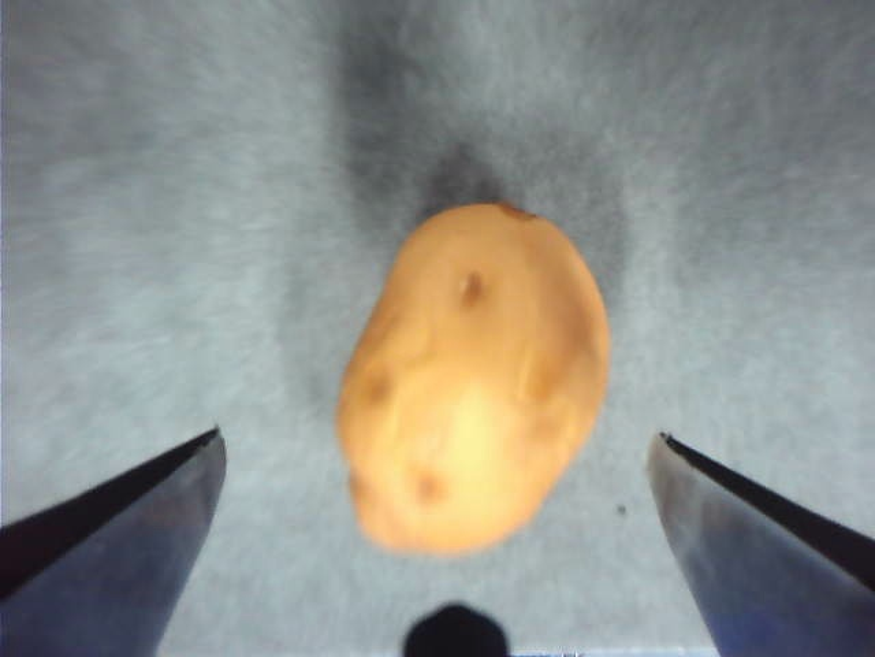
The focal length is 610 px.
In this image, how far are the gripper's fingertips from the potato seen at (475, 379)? It's 1.8 cm.
